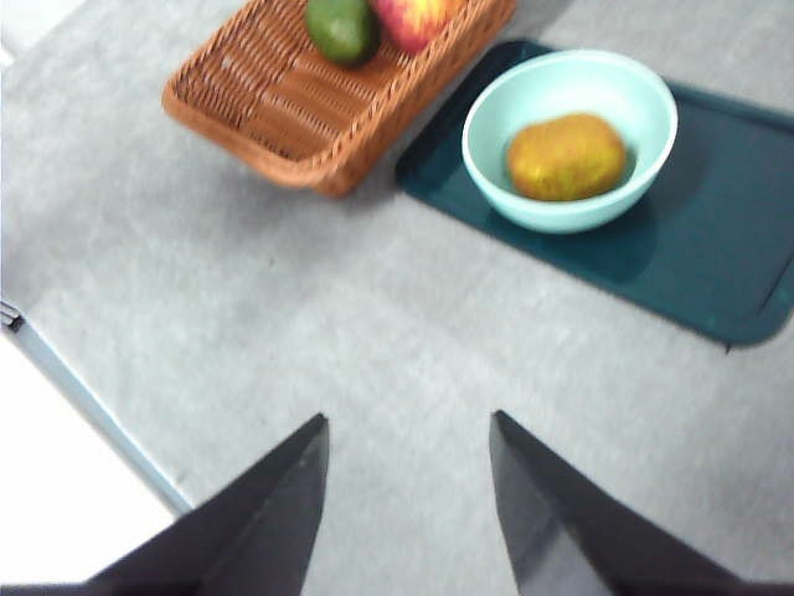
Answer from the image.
| forward gap from the jaw tips along the gripper's pointing direction to the yellowish fruit at pixel [566, 155] | 0.234 metres |
| claw tip to the dark tray at pixel [712, 235] distance | 0.285 metres |
| sideways alignment to the yellowish fruit at pixel [566, 155] | right by 0.094 metres |
